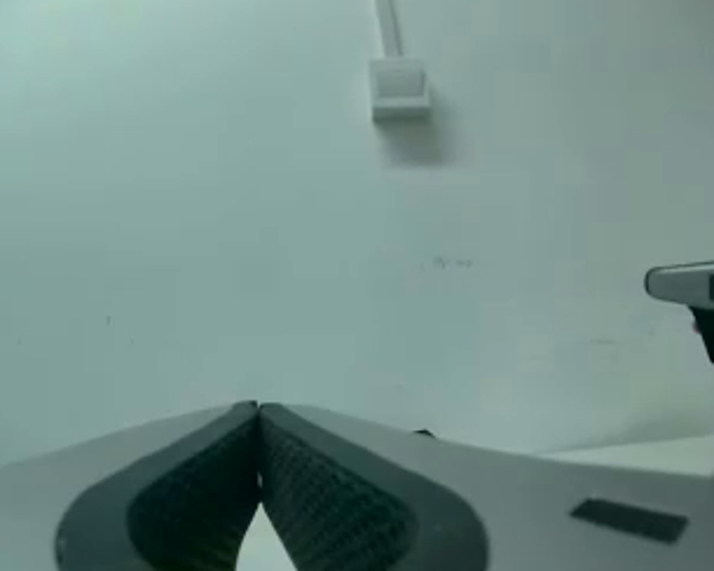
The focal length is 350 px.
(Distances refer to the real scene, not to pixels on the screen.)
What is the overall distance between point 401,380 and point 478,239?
0.238 m

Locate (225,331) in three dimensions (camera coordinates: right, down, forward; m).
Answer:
(-0.204, 0.078, 0.540)

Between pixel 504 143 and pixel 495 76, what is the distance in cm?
11.6

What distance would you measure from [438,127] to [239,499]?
55.2 cm

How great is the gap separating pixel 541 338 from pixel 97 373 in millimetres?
763

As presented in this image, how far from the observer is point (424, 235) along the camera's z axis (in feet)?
1.768

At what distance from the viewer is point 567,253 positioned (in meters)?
0.554

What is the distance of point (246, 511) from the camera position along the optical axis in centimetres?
10.4

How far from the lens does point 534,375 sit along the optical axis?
566 mm

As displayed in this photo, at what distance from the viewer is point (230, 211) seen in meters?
0.525

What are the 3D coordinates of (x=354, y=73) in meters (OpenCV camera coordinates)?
(0.011, -0.337, 0.514)

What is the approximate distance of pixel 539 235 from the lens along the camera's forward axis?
0.549m

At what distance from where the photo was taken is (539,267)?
21.75 inches

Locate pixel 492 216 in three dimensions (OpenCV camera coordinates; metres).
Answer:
(0.209, -0.099, 0.542)

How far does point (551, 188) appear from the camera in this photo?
54.5 centimetres

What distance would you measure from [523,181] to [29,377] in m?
1.004

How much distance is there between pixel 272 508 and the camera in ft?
0.346

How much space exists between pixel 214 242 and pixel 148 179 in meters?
0.171
